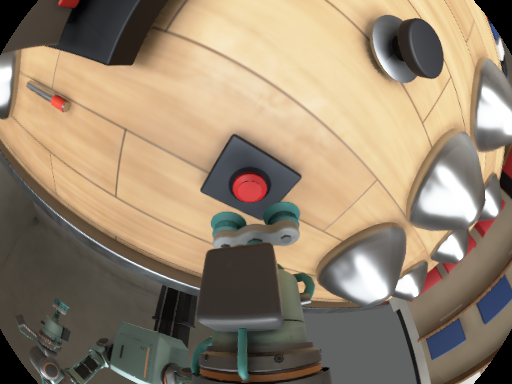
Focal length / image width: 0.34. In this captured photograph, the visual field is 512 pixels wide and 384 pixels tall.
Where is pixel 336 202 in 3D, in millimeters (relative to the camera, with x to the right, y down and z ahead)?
(126, 16, 254)

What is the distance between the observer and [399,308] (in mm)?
1390

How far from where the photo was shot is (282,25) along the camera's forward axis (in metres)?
0.119

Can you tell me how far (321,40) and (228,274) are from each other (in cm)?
21.9

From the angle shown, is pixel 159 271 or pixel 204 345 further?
pixel 159 271

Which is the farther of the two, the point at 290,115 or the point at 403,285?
the point at 403,285

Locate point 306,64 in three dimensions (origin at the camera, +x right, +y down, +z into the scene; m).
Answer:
(0.053, -0.134, 0.145)

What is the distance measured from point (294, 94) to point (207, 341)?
22.1 cm

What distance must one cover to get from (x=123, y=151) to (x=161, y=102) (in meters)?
0.094

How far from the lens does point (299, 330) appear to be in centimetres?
6.4

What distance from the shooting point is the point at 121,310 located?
1.935m

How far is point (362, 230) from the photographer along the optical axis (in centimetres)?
29.8

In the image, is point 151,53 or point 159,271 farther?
point 159,271

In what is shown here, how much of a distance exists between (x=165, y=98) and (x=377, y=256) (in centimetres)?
41.9

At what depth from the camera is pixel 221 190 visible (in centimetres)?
21.7

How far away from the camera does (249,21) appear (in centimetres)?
11.6

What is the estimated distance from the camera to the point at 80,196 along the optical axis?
229mm

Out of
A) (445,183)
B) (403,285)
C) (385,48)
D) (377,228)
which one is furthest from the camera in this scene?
(403,285)

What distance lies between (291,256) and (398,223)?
261 mm

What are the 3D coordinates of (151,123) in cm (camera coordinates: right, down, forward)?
(-12.6, -8.3, 17.4)

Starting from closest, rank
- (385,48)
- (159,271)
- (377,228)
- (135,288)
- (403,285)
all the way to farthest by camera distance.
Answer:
(385,48), (377,228), (159,271), (403,285), (135,288)

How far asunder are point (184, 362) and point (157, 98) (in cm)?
87.6

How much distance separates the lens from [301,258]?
1.112 feet
